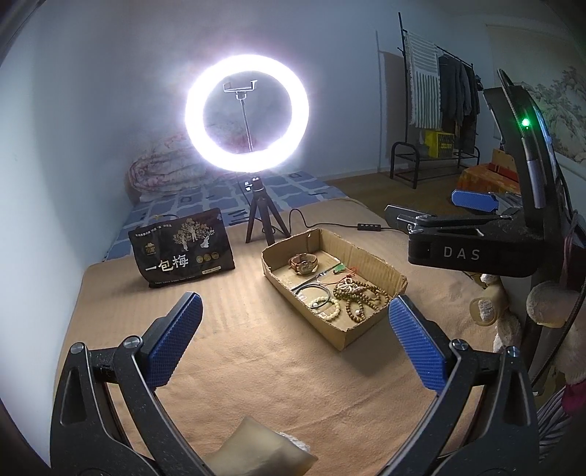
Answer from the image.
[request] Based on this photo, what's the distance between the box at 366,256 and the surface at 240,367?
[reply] 319mm.
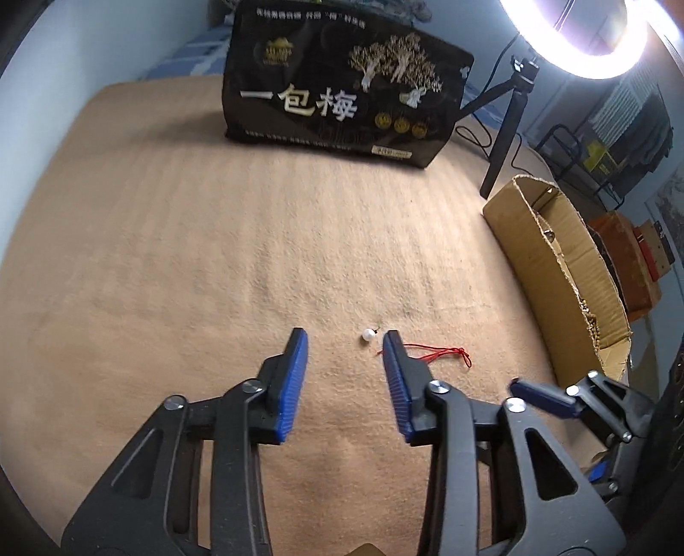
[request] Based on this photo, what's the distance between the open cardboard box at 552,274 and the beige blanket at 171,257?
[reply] 325mm.
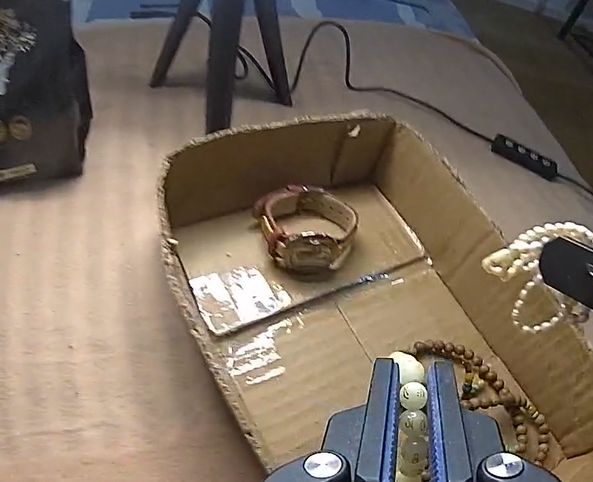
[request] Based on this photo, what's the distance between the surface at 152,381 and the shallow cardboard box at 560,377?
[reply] 232mm.
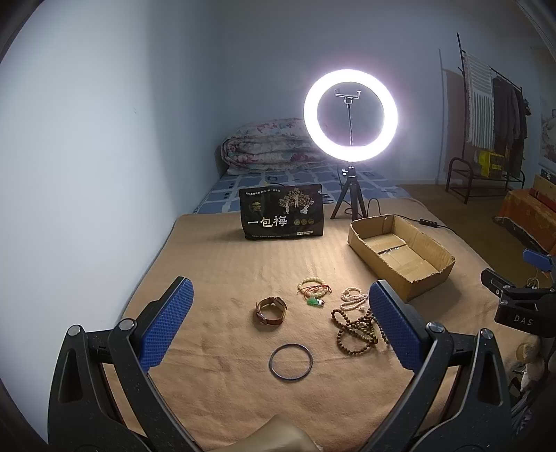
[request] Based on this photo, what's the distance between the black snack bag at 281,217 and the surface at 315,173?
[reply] 737mm.
